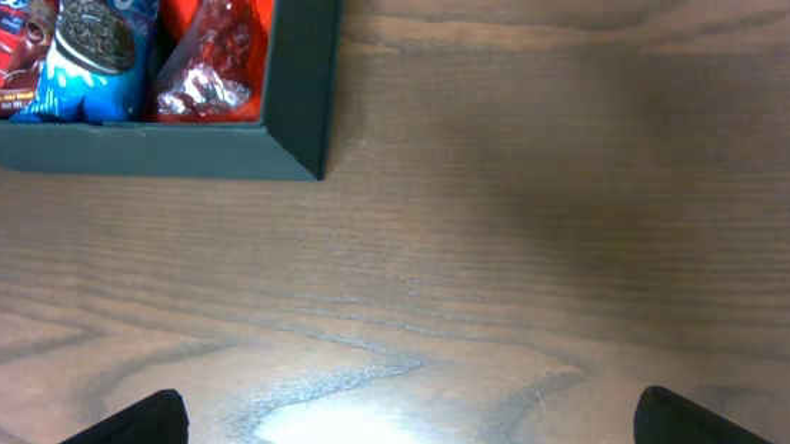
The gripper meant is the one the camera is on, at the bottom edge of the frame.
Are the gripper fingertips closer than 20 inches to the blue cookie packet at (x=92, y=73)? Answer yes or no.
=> yes
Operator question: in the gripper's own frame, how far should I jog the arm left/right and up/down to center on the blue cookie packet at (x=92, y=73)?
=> 5.8 inches left, then 2.3 inches up
